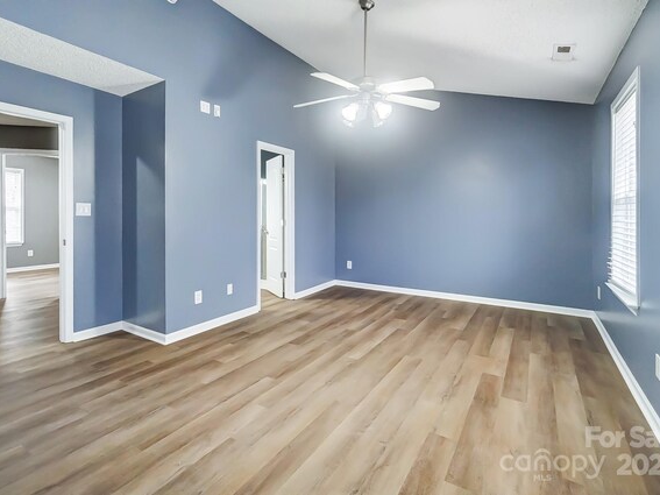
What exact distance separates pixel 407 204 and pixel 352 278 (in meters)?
1.61

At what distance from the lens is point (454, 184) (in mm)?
5184

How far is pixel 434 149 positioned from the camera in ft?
17.4

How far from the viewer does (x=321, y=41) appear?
4.12 m

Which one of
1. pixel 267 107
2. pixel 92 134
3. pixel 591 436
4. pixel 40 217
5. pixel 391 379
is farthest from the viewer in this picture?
pixel 40 217

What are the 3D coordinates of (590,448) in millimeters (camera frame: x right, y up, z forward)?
(1412, -1091, 1899)

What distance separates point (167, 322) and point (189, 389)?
42.8 inches

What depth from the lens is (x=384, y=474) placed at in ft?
5.62

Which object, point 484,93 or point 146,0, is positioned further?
point 484,93

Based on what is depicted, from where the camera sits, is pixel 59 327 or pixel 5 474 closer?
pixel 5 474

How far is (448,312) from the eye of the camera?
462cm

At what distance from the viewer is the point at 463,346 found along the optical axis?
345 cm

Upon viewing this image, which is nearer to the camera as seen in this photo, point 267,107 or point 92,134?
point 92,134

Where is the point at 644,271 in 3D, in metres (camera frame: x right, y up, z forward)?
(2.08, -0.16, 2.32)

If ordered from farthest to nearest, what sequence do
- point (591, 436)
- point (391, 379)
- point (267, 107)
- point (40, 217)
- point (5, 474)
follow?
point (40, 217), point (267, 107), point (391, 379), point (591, 436), point (5, 474)

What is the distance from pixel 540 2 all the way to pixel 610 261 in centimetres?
245

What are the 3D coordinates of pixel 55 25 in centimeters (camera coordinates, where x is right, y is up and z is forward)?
(-195, 158, 253)

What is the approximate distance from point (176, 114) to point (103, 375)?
2.38m

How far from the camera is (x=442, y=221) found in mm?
5298

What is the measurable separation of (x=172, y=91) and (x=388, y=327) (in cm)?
329

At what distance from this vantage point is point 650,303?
7.26 ft

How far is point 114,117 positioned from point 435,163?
13.6ft

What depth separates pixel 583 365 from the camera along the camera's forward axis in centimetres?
302
